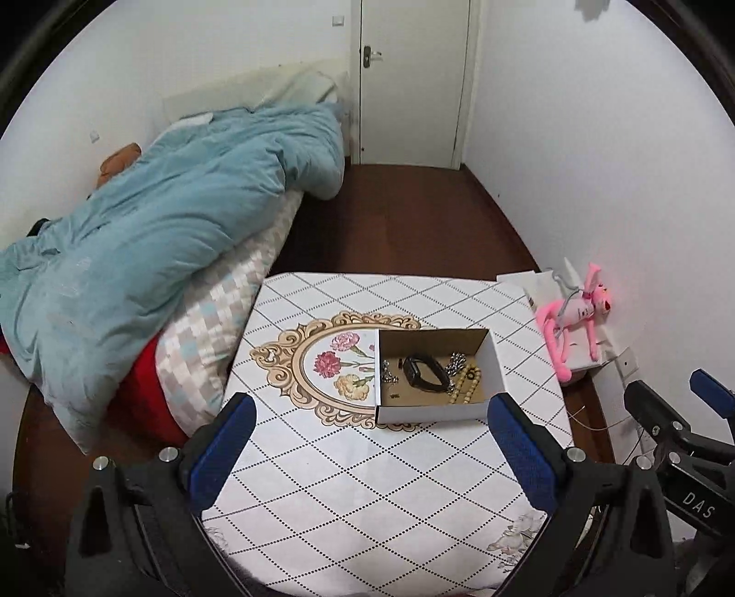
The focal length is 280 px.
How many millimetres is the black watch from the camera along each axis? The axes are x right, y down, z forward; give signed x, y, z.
[62, 89, 407]
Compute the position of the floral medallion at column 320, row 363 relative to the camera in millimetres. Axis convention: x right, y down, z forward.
[-80, 83, 442]
